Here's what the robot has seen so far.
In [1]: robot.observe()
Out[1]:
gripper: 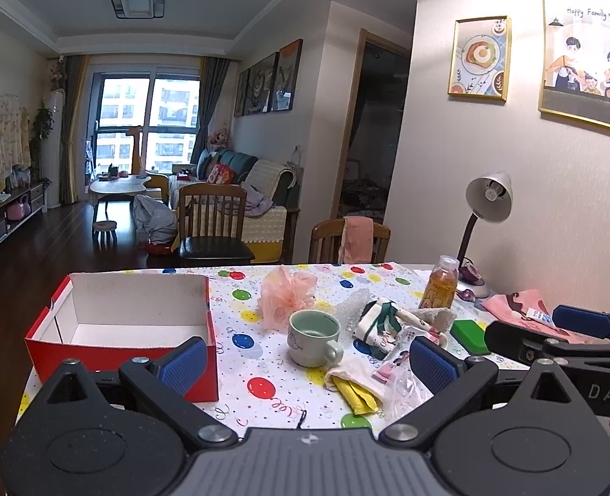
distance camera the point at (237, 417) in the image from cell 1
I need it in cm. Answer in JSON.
{"value_cm": 39.3}
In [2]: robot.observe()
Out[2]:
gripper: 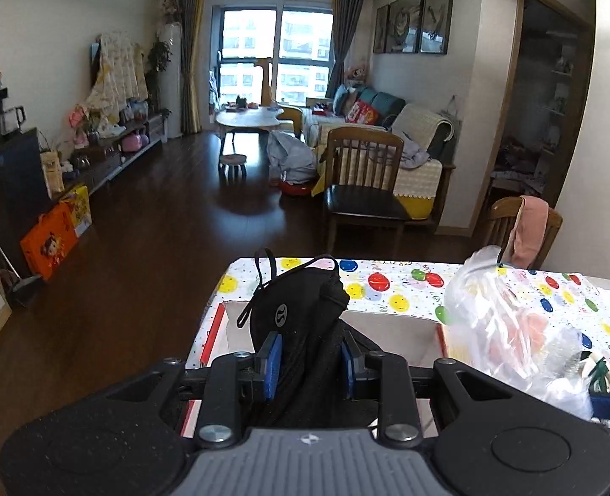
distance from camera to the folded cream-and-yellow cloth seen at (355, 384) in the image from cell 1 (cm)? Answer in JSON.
{"value_cm": 46.3}
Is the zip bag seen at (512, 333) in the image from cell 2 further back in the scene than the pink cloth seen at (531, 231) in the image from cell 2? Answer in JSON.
{"value": false}
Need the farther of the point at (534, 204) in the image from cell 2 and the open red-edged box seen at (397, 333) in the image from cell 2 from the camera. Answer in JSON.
{"value": "point at (534, 204) in the image from cell 2"}
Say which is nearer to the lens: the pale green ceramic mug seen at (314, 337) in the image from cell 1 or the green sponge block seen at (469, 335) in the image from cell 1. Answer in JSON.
{"value": "pale green ceramic mug"}
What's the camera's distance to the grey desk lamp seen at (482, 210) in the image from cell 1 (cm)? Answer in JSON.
{"value_cm": 78.8}
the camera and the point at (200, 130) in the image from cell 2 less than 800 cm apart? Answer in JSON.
{"value": true}
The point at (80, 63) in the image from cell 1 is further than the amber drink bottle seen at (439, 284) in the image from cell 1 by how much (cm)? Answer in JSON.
{"value_cm": 260.0}
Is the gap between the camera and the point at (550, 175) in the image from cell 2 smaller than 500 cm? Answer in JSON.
{"value": true}
